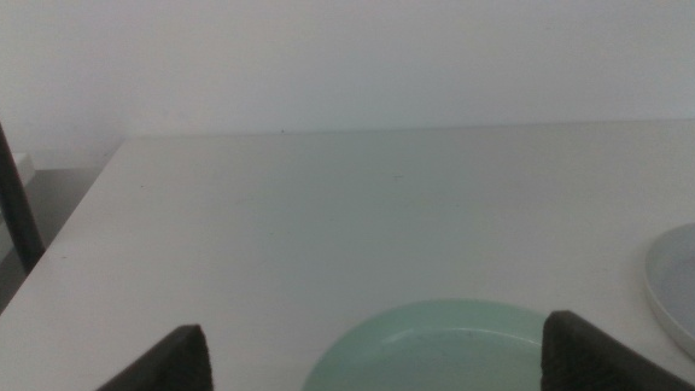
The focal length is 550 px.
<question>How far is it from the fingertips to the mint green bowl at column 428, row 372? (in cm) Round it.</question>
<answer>20 cm</answer>
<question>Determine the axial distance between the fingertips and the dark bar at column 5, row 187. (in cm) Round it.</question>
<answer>29 cm</answer>
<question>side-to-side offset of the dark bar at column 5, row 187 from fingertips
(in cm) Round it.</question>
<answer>27 cm to the left</answer>
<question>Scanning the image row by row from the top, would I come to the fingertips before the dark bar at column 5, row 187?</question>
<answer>no</answer>
